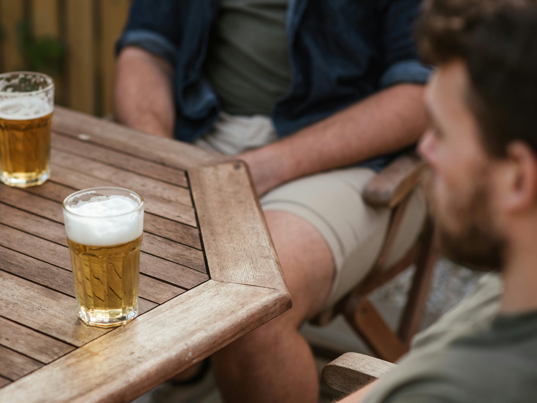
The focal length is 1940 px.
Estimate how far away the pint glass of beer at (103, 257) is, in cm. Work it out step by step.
Opposite edges: (103, 186), (103, 327)
Actual size ≈ 13.4 cm
Size in pixels = 327 - 186 = 141 px
Depth = focal length · actual size / size in pixels = 1940 · 13.4 / 141 = 184.4 cm
